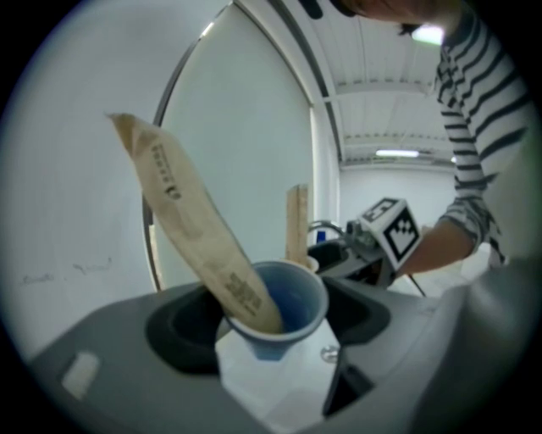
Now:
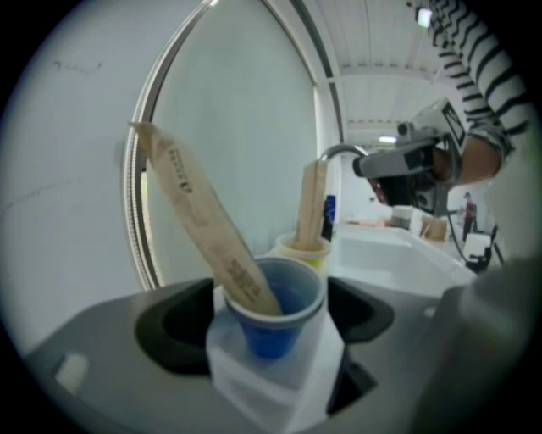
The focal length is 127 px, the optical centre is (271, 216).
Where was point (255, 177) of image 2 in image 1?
[248, 226]
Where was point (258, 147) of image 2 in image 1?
[250, 196]
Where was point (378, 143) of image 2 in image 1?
[375, 156]
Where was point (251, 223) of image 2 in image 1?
hidden
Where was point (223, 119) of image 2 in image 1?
[216, 183]
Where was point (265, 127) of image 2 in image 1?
[257, 173]
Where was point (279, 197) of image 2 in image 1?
[272, 234]
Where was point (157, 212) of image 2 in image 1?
[169, 279]
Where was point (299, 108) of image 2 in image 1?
[294, 136]
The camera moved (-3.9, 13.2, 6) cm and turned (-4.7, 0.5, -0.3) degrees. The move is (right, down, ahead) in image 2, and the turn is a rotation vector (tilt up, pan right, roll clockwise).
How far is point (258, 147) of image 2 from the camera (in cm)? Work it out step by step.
In image 1: (250, 196)
Lens distortion: too large to triangulate
Depth by eye ≈ 43.2 cm
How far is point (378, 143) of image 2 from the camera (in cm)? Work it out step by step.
In image 1: (375, 156)
Lens distortion: too large to triangulate
Depth by eye ≈ 298.2 cm
